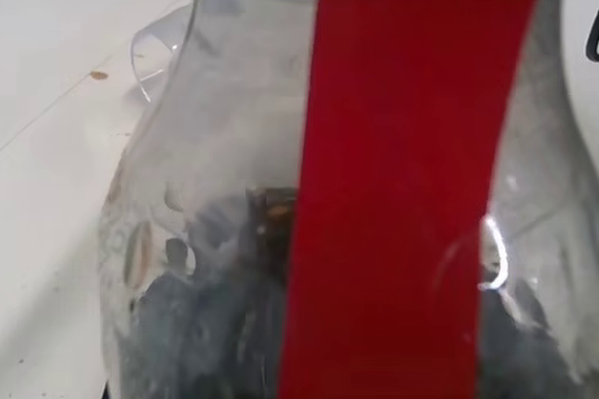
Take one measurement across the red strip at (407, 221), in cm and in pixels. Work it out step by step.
Real span ≈ 2.3 cm
Edges: (298, 209), (478, 230)
Apparent span = sqrt((478 - 298)^2 + (230 - 209)^2) = 181 px
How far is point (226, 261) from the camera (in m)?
0.103
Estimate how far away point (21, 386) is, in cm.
20.4
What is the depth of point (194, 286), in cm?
8.0
